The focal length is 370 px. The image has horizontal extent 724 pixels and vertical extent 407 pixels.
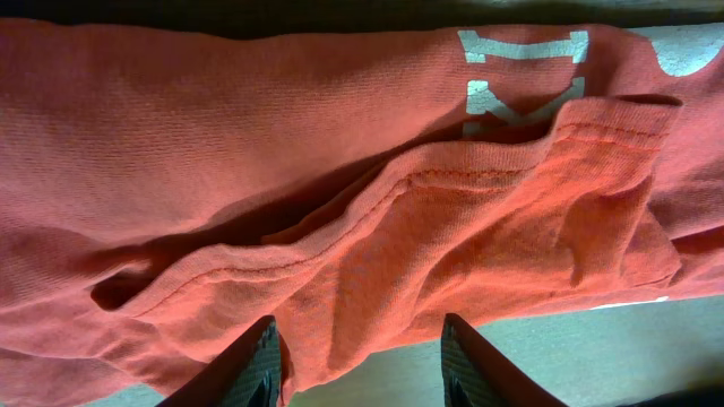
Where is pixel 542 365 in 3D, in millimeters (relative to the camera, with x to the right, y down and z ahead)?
(140, 126, 285)

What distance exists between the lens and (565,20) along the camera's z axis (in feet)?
0.371

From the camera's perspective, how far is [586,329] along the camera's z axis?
255 millimetres

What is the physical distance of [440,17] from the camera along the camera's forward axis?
0.349 feet

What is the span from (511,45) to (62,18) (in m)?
0.120

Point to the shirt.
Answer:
(373, 226)

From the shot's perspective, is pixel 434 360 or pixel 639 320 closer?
pixel 434 360

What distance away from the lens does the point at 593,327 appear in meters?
0.254

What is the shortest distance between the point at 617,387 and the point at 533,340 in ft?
0.593

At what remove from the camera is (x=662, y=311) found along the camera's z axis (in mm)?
256

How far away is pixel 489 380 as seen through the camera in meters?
0.062

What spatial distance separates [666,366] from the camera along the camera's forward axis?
33.3cm

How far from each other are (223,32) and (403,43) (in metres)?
0.049

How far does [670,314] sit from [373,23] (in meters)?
0.300

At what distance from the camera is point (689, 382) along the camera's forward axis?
1.225 feet

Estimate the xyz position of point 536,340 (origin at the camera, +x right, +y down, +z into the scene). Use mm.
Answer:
(120, 95, 253)
